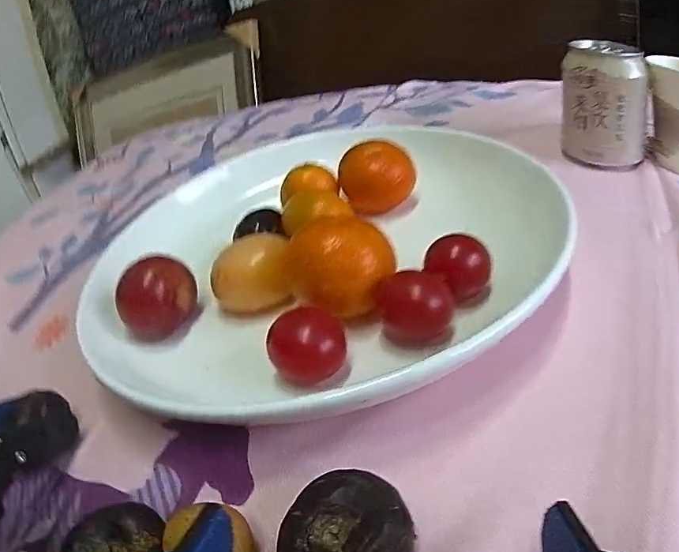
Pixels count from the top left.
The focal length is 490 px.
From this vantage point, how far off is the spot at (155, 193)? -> 0.426 m
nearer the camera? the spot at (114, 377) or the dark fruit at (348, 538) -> The dark fruit at (348, 538)
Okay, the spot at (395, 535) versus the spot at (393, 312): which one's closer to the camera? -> The spot at (395, 535)
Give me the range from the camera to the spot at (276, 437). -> 0.175 m
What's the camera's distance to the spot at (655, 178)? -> 0.290 m
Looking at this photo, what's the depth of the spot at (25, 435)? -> 0.165 m
